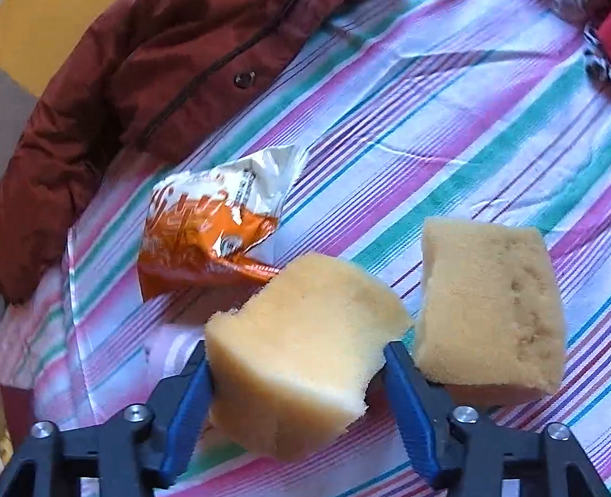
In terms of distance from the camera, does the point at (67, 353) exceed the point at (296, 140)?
yes
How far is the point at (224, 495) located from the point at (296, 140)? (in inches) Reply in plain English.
Looks like 8.8 inches.
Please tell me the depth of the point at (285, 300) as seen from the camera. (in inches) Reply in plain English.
Roughly 4.5 inches.
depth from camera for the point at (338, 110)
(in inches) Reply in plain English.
It's 7.9 inches away.
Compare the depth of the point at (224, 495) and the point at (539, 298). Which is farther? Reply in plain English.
The point at (224, 495) is further.
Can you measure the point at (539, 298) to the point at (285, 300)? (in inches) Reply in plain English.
Straight line: 3.5 inches.
